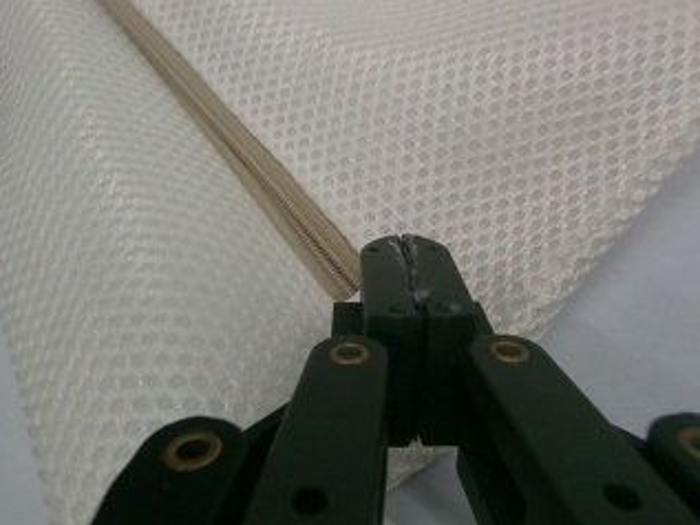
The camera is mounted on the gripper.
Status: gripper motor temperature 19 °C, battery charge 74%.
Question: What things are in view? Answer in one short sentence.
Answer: A white mesh fabric item with a beige zipper lies on a pale surface, with a dark gripper in front.

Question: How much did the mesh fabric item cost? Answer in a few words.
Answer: Can't tell from the photo.

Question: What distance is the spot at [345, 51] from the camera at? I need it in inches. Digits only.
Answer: 6.0

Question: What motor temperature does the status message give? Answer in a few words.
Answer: 19 °C

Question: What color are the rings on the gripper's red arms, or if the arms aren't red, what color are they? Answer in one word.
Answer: Black

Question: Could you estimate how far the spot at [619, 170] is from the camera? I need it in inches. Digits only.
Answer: 3.9

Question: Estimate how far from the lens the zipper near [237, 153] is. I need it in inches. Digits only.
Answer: 5.7

